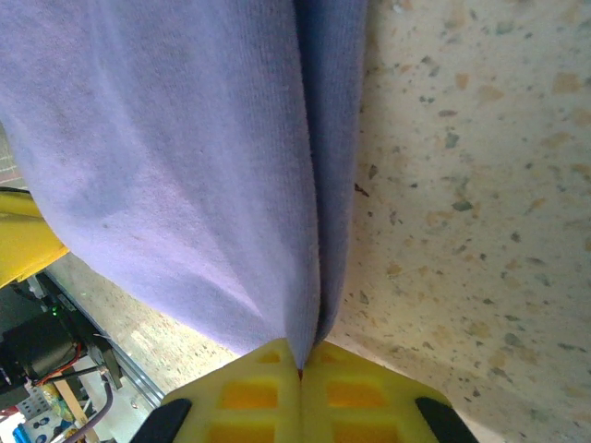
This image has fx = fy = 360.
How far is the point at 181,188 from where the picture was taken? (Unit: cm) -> 10.7 centimeters.
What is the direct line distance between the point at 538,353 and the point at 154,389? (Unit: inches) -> 12.5 inches.
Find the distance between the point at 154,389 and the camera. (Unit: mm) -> 307 millimeters.
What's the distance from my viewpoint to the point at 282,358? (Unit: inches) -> 3.2 inches.
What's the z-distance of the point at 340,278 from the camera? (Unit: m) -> 0.082 meters.
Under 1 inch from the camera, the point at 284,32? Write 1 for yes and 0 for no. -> 0
